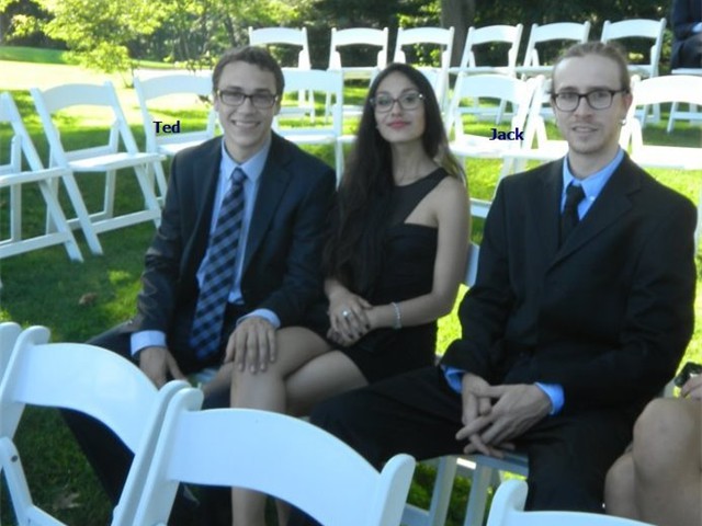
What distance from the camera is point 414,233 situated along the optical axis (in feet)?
11.4

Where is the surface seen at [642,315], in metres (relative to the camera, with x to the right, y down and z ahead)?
(0.76, 0.14, 2.78)

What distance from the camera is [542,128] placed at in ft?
26.7

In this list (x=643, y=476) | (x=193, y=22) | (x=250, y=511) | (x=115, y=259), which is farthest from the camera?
(x=193, y=22)

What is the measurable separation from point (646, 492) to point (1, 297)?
4.40 metres

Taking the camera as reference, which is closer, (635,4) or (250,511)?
(250,511)

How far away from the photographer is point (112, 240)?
23.5 ft

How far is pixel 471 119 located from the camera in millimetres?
12047

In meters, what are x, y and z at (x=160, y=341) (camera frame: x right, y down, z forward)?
(-0.62, 0.26, 3.50)

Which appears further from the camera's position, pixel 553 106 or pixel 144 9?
pixel 144 9

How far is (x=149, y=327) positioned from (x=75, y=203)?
3547mm

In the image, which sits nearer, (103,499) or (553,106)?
(553,106)

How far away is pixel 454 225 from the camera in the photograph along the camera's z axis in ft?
11.2

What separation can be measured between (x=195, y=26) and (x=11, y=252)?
8.27 metres

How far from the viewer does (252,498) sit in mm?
2920

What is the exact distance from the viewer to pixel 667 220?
9.18 feet

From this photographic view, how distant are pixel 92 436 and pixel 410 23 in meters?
18.4

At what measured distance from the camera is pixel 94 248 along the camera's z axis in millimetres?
6855

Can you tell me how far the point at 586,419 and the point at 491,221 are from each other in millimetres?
675

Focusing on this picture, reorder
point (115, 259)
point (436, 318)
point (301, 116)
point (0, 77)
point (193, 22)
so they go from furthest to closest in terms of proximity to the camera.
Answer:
point (0, 77) → point (193, 22) → point (301, 116) → point (115, 259) → point (436, 318)

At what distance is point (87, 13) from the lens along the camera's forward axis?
13039 millimetres

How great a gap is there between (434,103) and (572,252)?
2.98ft

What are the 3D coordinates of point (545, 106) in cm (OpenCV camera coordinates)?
(206, -166, 1133)
